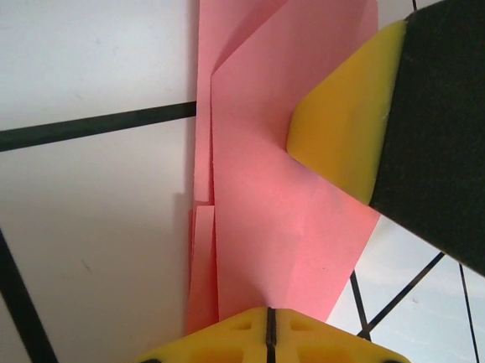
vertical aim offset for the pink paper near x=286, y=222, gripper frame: 1.8 cm up
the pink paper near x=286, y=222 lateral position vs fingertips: 0.5 cm right
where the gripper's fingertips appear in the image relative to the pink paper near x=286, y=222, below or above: below
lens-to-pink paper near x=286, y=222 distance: 11.0 cm
